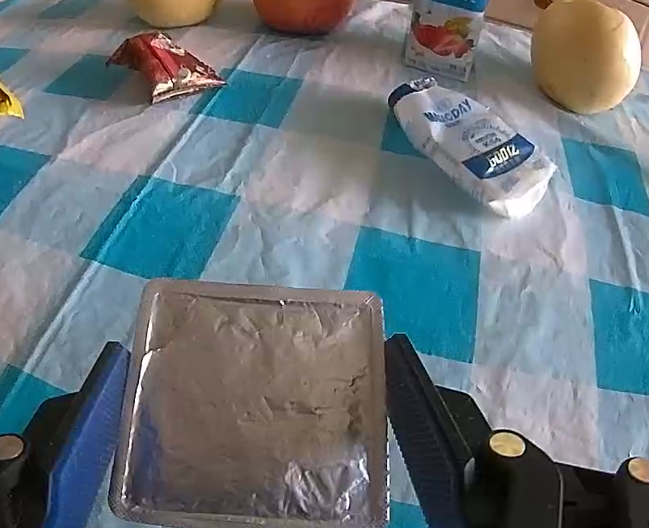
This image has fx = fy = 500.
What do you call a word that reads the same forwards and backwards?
It is called a palindrome.

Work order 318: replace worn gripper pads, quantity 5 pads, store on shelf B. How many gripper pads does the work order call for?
5 pads

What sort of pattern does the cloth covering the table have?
Checks or squares

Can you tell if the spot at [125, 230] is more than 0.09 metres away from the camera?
yes

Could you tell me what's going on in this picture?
A gripper with two jaws is around a square item with a crumpled, shiny top. Beyond it, a few wrappers, a small carton and some round, fruit-like items are spread out on a covered surface.

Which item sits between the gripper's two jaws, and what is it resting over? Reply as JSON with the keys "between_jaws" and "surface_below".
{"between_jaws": "square foil-topped item", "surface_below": "tablecloth"}

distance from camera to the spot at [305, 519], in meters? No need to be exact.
0.10 metres

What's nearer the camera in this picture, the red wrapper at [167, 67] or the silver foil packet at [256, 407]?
the silver foil packet

